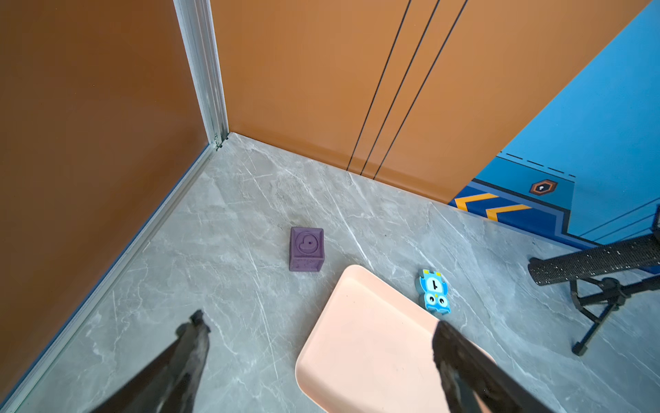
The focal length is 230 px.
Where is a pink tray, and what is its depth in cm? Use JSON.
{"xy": [365, 367], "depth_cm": 34.5}
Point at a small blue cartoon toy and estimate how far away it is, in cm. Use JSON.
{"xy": [431, 287], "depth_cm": 41.7}
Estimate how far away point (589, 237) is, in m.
0.567
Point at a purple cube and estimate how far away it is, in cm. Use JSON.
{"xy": [306, 251], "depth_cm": 37.5}
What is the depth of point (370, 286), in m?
0.402
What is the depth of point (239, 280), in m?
0.379
